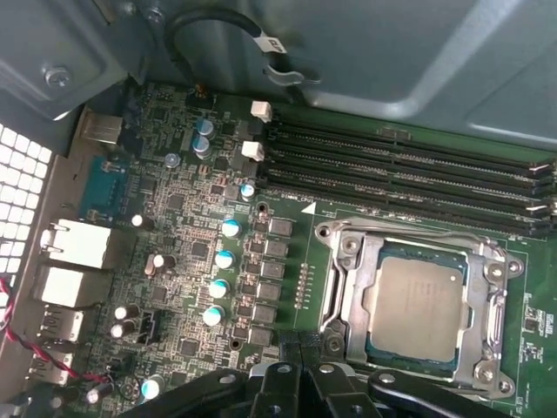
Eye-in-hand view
### the depth at the spot at (65, 61), in centimeters? A rough figure will do. Answer in JSON.
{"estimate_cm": 11}

### For this image, determine the depth of the spot at (506, 337). Report lengths in centimeters. A rough figure will do. Answer in JSON.
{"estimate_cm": 17}

### From this vantage point, how far off is the spot at (54, 229), in centimeters? A rough figure will do. Answer in JSON.
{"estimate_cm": 14}

### Please report the distance between the lens and the spot at (438, 84). Report lengths in centimeters. A rough figure will do. Answer in JSON.
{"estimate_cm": 15}

### Is the spot at (100, 157) or is the spot at (392, 55) the farther one from the camera? Answer in JSON.
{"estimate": "spot at (100, 157)"}

### Please determine how far apart the spot at (65, 61) and the spot at (54, 229) are. Report lengths in centimeters. A rough figure will do. Answer in JSON.
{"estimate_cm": 7}

### So how far away from us is the spot at (342, 331) in this picture, in centimeters? A rough figure will do. Answer in JSON.
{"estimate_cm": 16}

